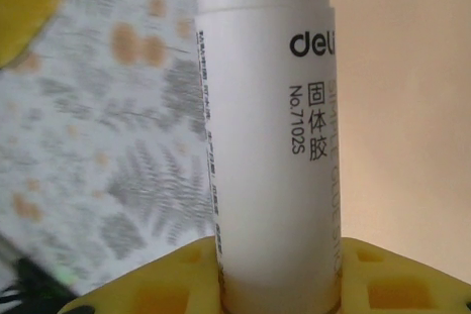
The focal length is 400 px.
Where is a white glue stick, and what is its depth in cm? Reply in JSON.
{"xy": [266, 100], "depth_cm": 6.3}
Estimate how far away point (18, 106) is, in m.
0.504
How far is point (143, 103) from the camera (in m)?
0.371
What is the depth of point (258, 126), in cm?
6.4
